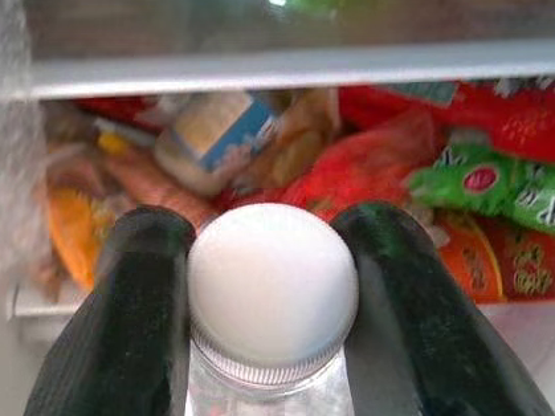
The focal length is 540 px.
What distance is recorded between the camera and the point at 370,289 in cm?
8.2

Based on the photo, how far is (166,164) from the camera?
0.49 meters

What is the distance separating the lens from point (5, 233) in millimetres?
294

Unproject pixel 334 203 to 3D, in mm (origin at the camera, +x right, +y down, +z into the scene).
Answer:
(47, -4, 459)

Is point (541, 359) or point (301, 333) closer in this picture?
point (301, 333)

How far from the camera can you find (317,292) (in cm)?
8.3

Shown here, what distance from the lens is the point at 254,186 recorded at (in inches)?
19.61

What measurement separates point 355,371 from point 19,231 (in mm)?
270

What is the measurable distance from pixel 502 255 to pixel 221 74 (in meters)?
0.30

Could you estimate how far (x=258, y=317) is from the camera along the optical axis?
0.266ft

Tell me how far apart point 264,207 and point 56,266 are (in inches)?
17.03

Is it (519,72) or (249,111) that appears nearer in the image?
(519,72)

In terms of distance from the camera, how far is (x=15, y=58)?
0.27 meters

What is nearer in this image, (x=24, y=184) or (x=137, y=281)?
(x=137, y=281)

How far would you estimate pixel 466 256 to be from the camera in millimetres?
476

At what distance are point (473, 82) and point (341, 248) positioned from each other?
40.2 centimetres

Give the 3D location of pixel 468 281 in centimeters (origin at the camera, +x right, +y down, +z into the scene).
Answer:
(16.1, 6.3, 47.2)

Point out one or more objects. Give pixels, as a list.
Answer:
- small clear bottle [269,343]
